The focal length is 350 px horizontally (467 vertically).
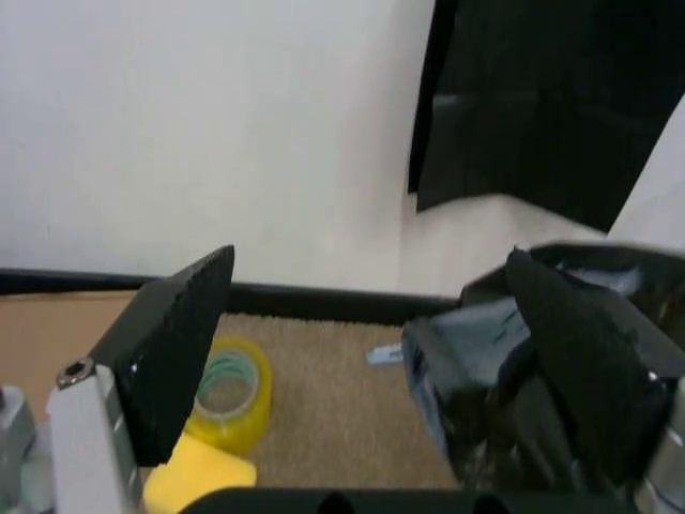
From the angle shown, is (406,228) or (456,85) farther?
(406,228)

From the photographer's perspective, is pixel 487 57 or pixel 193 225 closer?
pixel 487 57

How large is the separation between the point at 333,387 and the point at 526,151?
14.30 inches

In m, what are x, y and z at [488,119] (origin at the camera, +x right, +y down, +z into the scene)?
(0.179, -0.128, 0.423)

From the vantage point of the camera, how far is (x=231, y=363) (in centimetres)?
48.3

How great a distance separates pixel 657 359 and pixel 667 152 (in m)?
0.593

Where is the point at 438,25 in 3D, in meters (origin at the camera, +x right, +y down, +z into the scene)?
(0.108, -0.195, 0.385)

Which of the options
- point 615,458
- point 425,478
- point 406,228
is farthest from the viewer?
point 406,228

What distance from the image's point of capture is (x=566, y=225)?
21.42 inches

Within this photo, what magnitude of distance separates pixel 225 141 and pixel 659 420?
0.449 m

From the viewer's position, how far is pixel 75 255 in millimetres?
499

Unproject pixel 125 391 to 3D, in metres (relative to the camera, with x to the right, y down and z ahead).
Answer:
(-0.045, 0.021, 0.072)

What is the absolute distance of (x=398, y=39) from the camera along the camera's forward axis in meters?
0.403

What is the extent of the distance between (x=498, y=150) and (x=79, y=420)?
480 mm

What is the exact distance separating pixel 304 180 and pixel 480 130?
229 mm

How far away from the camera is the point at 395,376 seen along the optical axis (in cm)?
54.5

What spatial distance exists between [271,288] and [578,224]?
0.455m

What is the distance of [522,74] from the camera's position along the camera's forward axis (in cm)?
40.4

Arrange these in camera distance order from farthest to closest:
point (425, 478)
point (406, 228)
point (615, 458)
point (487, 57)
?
point (406, 228)
point (425, 478)
point (487, 57)
point (615, 458)

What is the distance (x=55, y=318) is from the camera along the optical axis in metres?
0.446

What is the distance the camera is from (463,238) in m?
0.542

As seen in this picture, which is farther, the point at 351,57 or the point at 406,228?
the point at 406,228

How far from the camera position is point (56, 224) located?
47.3 centimetres
